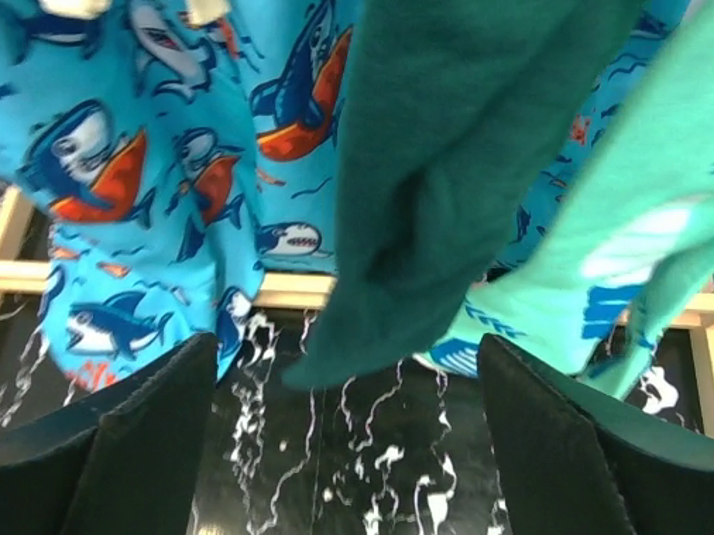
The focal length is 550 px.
<question>How much deeper does the surface at (373, 508) sit in the image than the surface at (206, 100)? Round it. Tell me briefly.</question>
<answer>by 3 in</answer>
<question>Which is more close to camera, the surface at (672, 226) or the surface at (2, 266)? Tell me briefly.</question>
<answer>the surface at (672, 226)</answer>
<question>what depth is the surface at (421, 476) at
Round it. Answer in a sentence.</question>
<answer>The camera is 16 in from the surface at (421, 476).</answer>
<question>Check whether the surface at (124, 386) lies at a greater depth than the surface at (116, 342). True or false?</question>
<answer>false</answer>
